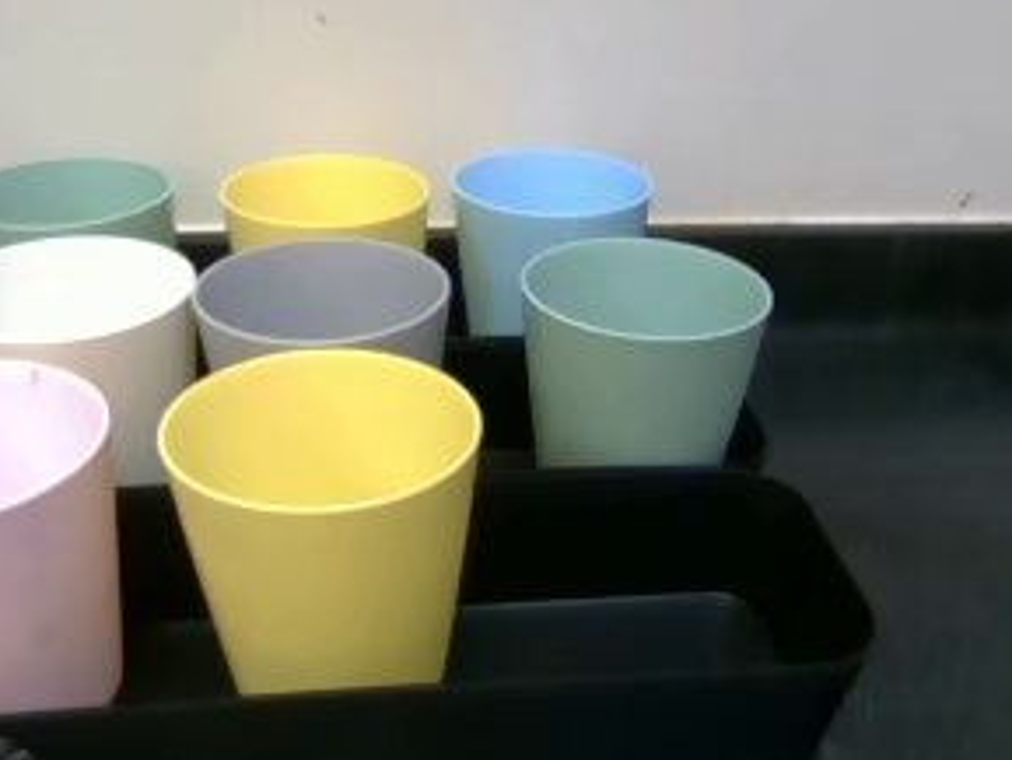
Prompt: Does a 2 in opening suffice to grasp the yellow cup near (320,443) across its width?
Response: No

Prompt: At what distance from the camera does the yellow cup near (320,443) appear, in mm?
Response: 296 mm

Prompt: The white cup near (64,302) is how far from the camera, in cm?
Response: 35.4 cm

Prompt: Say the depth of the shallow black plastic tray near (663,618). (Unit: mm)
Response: 344 mm

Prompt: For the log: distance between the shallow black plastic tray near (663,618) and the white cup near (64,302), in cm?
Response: 21.0 cm

